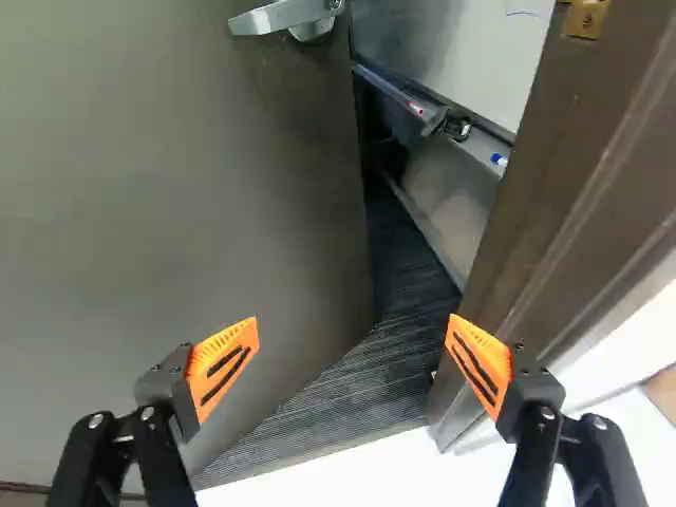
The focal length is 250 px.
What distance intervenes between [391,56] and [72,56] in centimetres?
123.3

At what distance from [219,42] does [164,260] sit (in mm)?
331

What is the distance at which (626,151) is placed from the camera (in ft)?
0.43

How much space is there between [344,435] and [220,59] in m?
1.03

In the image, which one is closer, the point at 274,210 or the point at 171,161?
the point at 171,161

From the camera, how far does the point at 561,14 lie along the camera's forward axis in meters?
0.15

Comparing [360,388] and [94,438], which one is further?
[360,388]

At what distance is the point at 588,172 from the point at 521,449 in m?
0.16

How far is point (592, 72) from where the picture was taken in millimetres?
132

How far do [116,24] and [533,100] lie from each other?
1.365 feet

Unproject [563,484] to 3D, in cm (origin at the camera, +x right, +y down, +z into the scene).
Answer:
(57.5, 58.5, 64.2)

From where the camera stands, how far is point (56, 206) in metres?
0.31

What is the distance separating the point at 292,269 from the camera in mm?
621

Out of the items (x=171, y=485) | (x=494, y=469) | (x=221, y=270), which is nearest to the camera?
(x=171, y=485)

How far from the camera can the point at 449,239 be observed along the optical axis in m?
1.22

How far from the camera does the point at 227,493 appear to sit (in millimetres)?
813

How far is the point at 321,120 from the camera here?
1.513 feet

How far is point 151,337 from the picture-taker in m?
0.48

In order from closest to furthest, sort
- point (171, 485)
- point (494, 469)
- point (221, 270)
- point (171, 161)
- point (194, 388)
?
1. point (171, 485)
2. point (194, 388)
3. point (171, 161)
4. point (221, 270)
5. point (494, 469)

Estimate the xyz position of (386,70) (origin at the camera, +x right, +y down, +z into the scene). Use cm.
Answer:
(18.8, -95.3, 122.5)

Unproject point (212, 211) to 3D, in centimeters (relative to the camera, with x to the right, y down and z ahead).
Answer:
(-23.1, -9.1, 43.2)

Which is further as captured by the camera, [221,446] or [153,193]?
[221,446]

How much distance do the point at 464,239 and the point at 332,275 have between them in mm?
677
